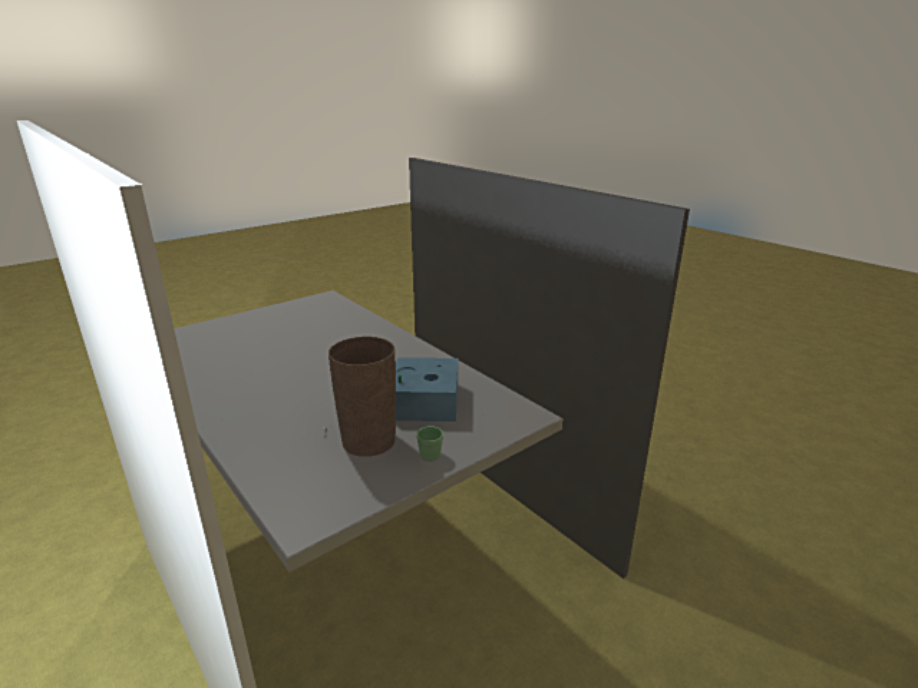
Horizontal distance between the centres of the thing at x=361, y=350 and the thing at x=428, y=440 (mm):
131 mm
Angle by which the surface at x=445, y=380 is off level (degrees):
1 degree
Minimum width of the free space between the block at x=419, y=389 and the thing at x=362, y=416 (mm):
24 mm
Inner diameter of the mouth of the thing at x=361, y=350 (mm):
115 mm
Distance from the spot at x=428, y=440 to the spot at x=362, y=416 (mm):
141 mm
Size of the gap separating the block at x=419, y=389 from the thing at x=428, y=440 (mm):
93 mm
